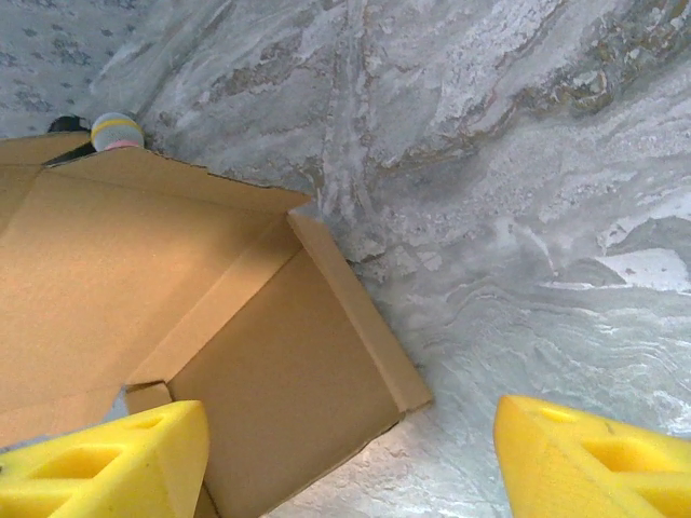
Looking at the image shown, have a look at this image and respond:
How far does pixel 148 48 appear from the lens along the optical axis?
20.11 inches

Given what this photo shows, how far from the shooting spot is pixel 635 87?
210 millimetres

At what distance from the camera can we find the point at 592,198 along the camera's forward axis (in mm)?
214

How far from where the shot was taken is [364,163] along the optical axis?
30.0 centimetres

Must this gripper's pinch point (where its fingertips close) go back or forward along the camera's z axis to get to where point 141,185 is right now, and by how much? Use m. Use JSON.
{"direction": "forward", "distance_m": 0.090}

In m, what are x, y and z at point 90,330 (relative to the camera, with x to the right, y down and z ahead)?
(-0.157, 0.044, 0.256)

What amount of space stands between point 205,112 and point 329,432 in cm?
32.5

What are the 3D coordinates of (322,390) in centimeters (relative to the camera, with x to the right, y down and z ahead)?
(-1.7, 8.8, 28.4)

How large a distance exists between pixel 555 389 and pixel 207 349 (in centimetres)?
26.1

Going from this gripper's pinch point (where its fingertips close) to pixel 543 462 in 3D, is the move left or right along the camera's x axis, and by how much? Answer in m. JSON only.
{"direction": "right", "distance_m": 0.033}

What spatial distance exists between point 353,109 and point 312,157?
48 millimetres

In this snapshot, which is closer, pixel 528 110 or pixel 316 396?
pixel 528 110

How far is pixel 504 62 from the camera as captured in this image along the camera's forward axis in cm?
25.1

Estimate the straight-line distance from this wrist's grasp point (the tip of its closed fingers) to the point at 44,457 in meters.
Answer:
0.056

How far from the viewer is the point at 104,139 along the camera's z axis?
17.37 inches

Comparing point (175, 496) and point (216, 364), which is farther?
point (216, 364)

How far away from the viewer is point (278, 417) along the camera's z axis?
0.304 metres

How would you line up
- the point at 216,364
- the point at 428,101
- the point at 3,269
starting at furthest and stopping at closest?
the point at 216,364, the point at 428,101, the point at 3,269

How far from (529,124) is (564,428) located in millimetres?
206

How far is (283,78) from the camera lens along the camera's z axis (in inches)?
14.25

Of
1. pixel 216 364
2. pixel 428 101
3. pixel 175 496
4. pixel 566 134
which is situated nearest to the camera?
pixel 175 496

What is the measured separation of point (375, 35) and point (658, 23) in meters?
0.176

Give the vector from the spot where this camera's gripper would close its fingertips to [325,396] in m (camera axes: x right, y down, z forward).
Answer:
(-0.015, 0.057, 0.189)

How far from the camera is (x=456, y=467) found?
0.768 ft

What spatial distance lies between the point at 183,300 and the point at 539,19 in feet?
0.919

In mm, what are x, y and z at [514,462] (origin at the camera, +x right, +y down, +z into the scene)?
(34, 41, 84)

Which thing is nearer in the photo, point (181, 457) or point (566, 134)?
point (181, 457)
